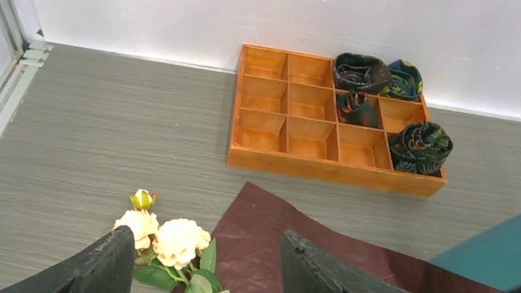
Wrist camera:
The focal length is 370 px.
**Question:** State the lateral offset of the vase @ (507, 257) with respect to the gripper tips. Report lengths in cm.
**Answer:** 29.3 cm right

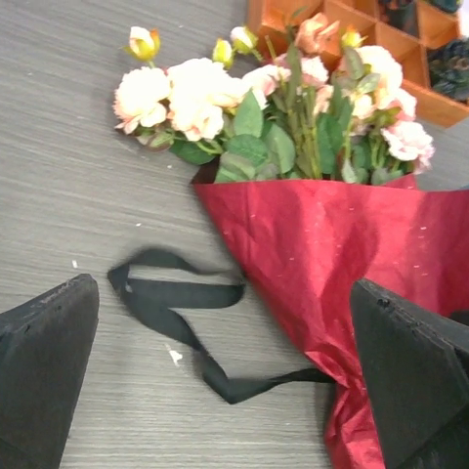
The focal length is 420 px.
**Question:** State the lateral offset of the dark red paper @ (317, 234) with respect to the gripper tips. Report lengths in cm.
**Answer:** 8.3 cm right

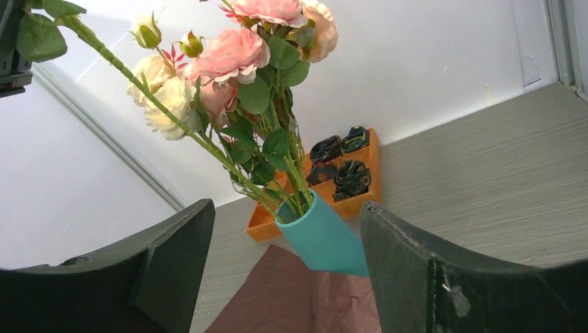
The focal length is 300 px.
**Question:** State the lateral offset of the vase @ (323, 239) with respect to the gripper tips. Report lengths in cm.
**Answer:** 4.7 cm right

